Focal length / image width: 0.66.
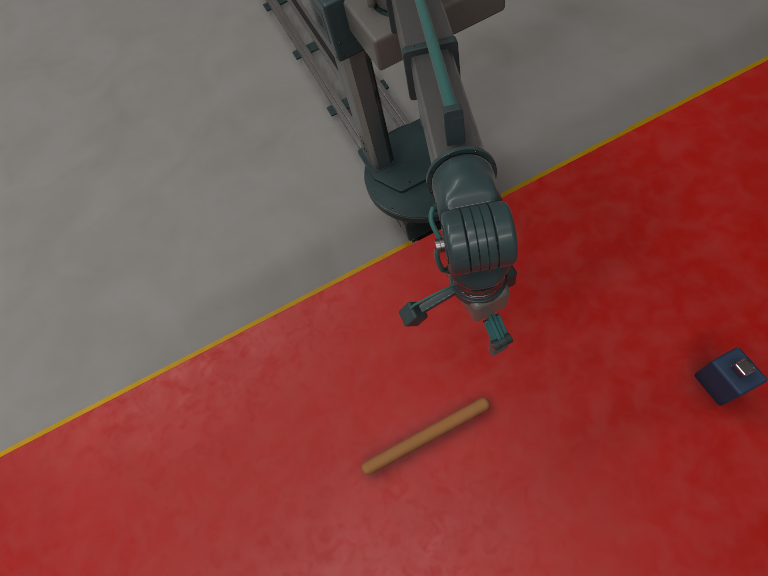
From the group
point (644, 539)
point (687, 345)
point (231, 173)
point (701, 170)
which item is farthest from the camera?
point (231, 173)

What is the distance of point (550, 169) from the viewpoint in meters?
2.049

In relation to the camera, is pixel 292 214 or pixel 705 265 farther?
pixel 292 214

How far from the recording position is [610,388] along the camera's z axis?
853 millimetres

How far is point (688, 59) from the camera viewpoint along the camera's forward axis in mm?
2174

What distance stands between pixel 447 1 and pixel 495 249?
911 mm

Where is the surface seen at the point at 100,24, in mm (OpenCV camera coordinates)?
(-1635, -1520, 2976)

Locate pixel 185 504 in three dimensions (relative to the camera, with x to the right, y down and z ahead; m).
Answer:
(-0.341, 0.372, 0.887)

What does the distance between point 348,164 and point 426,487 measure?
165.8 centimetres

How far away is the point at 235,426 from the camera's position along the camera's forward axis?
0.932 metres

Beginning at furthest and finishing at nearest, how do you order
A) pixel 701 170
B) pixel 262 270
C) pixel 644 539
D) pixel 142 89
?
pixel 142 89 → pixel 262 270 → pixel 701 170 → pixel 644 539

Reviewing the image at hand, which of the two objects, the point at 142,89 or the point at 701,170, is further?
the point at 142,89

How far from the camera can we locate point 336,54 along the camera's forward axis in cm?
136.9

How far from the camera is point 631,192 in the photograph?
1.000 m

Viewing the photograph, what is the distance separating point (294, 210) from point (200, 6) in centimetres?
157.9

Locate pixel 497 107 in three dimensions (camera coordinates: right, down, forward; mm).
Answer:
(492, -782, 2234)

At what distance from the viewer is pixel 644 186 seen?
3.285ft

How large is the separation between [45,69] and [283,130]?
5.207ft

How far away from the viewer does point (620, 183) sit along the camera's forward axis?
1013 mm

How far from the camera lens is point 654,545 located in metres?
0.751

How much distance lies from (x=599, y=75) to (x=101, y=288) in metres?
2.305

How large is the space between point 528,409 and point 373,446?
268 millimetres

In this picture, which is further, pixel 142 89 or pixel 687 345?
pixel 142 89
